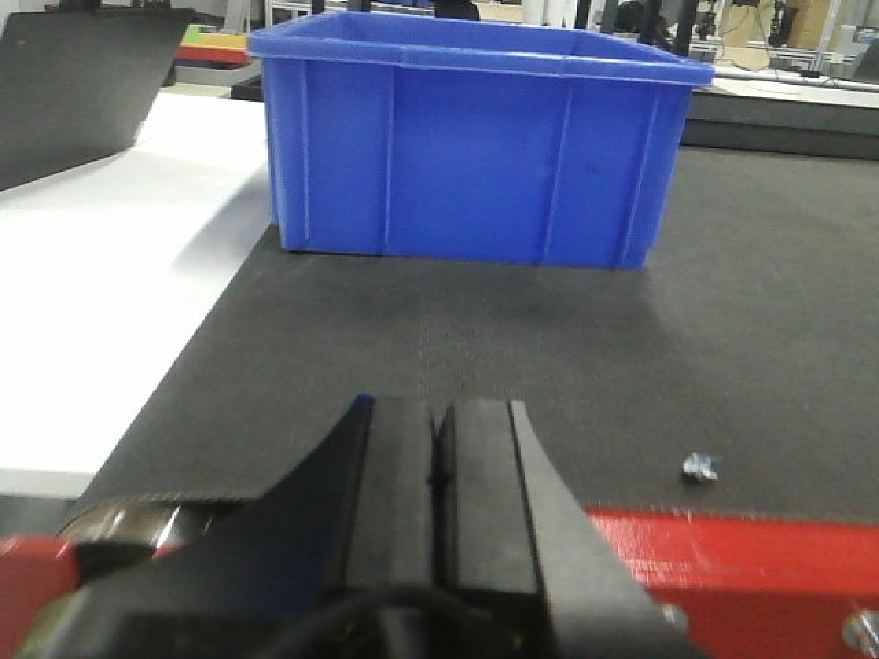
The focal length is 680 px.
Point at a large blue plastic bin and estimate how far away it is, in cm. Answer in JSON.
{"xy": [429, 136], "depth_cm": 54.0}
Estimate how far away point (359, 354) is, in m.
0.43
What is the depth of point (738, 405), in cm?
40.5
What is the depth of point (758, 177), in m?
0.97
